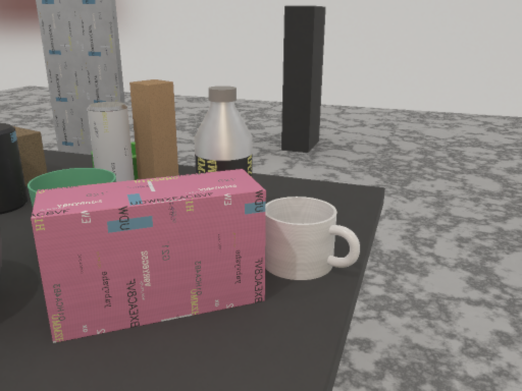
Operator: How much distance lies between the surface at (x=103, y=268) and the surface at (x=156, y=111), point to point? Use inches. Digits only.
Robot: 13.4
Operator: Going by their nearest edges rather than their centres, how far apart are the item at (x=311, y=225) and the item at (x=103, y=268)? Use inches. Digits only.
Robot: 0.9
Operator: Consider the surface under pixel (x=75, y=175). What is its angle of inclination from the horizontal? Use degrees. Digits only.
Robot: 87
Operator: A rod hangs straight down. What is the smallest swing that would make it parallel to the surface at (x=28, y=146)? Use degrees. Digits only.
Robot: 0
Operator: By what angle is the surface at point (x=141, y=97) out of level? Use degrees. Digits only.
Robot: 90
